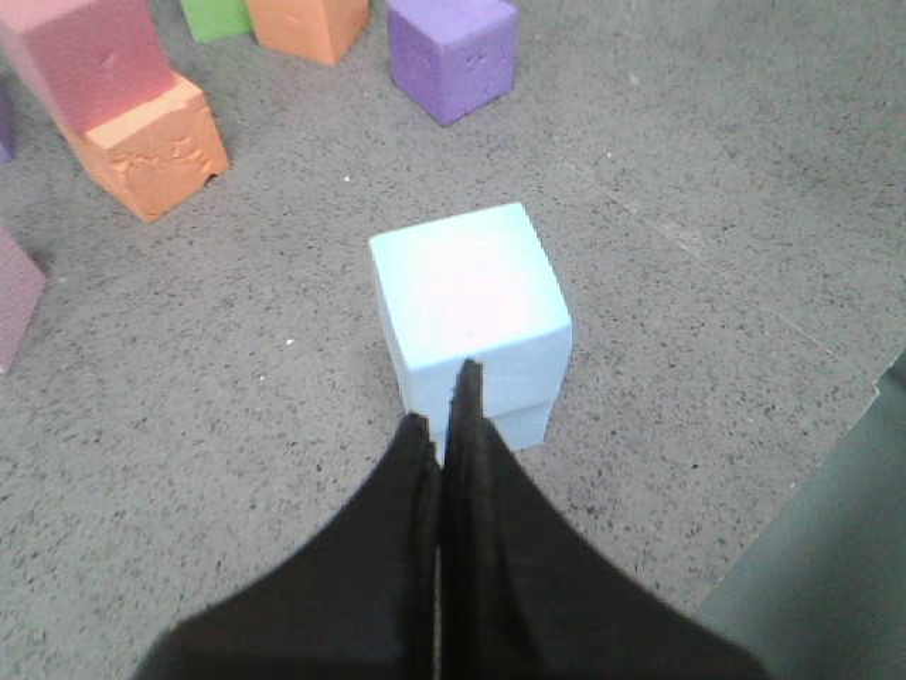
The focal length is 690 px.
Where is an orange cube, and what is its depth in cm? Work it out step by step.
Location: (313, 29)
Opposite edges: (255, 32), (360, 32)
Size in pixels = 360 − 255 = 105 px
True size ≈ 7.3 cm
Depth = focal length × true size ÷ size in pixels = 690 × 7.3 ÷ 105 = 48.0 cm
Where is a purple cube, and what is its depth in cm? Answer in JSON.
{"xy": [450, 46], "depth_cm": 41.0}
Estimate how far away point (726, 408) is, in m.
0.347
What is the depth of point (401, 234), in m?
0.256
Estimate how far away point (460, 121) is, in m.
0.462
